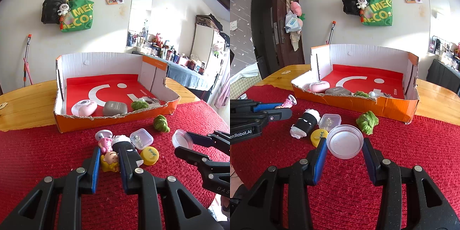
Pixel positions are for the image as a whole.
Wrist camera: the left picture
Okay, the doll at (110, 160) versus the pink case at (84, 108): which one's closer to the camera? -> The doll
Tell me the distance from the viewpoint to the point at (149, 119). A rough figure will do. -> 9 inches
please estimate depth for the box at (146, 115)
A rough figure will do. -> 8 inches
Work out how far the point at (141, 148) is from the camera's viewpoint. A rough figure will do. -> 6 inches
I want to know how far the pink case at (84, 108) is from the doll at (110, 160). A rough figure will do. -> 5 inches
what is distance of the point at (170, 122) to the camera
A rough figure will do. -> 9 inches
What's the range from the camera to the point at (105, 166)? A rough figure will do. -> 4 inches
